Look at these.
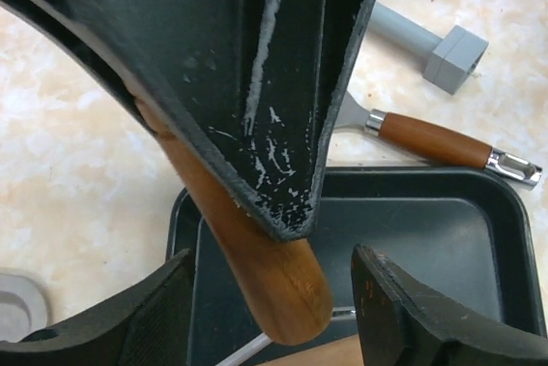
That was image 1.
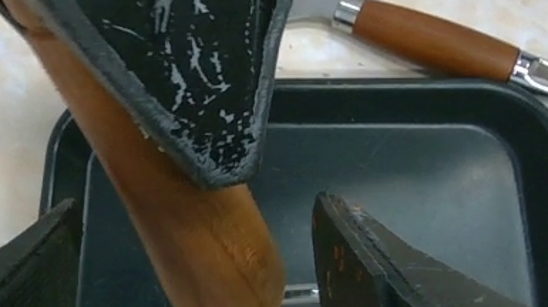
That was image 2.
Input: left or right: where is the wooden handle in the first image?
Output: right
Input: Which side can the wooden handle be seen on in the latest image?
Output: right
